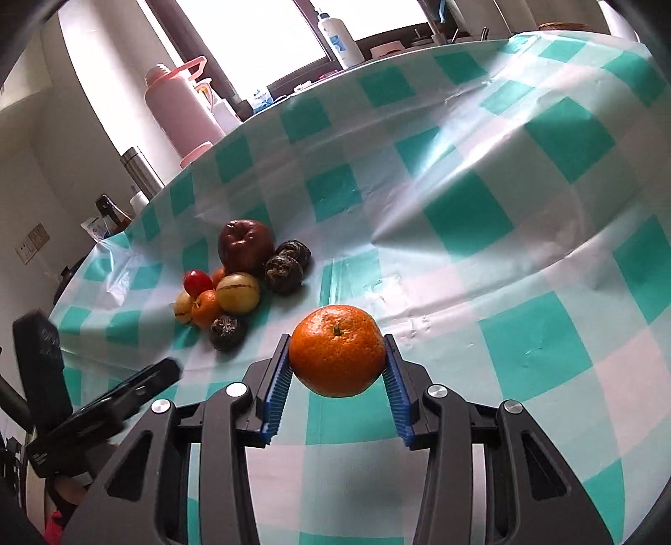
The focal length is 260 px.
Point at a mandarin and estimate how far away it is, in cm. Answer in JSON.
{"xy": [338, 349], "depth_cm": 9.9}
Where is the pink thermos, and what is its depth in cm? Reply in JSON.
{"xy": [180, 107], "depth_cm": 42.8}
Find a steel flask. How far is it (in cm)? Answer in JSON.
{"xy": [139, 172], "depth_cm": 50.4}
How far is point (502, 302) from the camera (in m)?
0.14
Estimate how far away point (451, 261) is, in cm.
17.9
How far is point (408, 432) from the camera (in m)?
0.07
